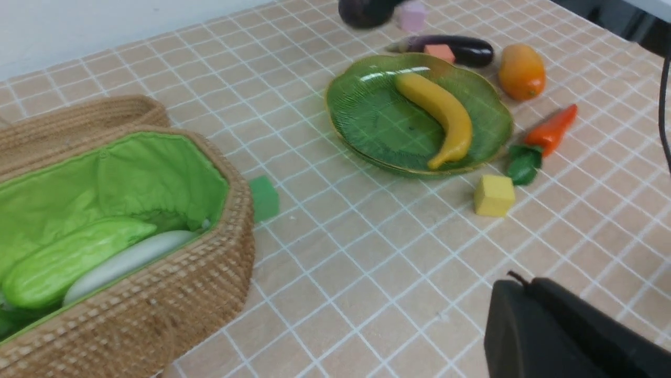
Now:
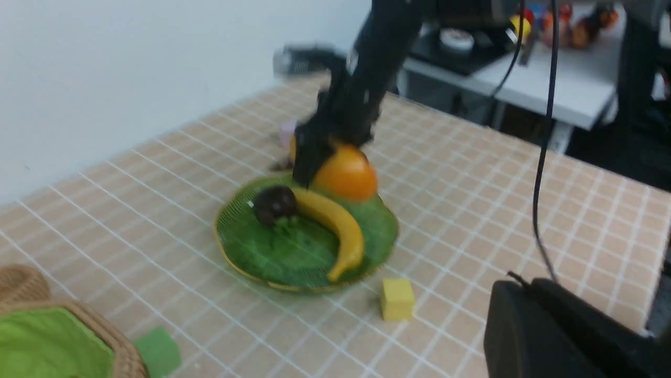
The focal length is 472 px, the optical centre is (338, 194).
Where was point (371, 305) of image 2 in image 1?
[466, 199]
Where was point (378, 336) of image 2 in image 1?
[469, 228]
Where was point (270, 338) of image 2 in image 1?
[362, 208]
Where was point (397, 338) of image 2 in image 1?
[488, 233]
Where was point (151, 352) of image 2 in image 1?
[255, 195]
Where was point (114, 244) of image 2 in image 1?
[228, 96]
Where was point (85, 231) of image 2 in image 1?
[203, 79]
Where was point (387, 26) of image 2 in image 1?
moved
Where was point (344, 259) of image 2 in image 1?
[448, 151]
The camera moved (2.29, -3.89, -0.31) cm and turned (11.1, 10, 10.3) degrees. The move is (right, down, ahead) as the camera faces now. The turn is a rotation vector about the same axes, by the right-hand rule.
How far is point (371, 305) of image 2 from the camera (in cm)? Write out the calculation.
Same point in image 1: (466, 199)
Lens distortion: small
Without the rotation = (466, 199) rotated by (-11.1, -10, -10.3) degrees = (389, 274)
Disparity in y = 274 - 305 = -31 px
Pixels from centre = 274 - 194 = 80 px
Depth = (focal length × move down - pixels from centre × move ahead) / disparity = (472 × (-3.89) - 80 × (-0.31)) / (-31) = (-1836.08 - (-24.8)) / (-31) = -1811.28 / (-31) = 58.4 cm
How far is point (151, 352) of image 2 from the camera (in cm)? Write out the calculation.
Same point in image 1: (255, 195)
Lens distortion: small
Without the rotation = (255, 195) rotated by (-11.1, -10, -10.3) degrees = (174, 314)
Disparity in y = 314 - 352 = -38 px
Pixels from centre = 314 - 194 = 120 px
Depth = (focal length × move down - pixels from centre × move ahead) / disparity = (472 × (-3.89) - 120 × (-0.31)) / (-38) = (-1836.08 - (-37.2)) / (-38) = -1798.88 / (-38) = 47.3 cm
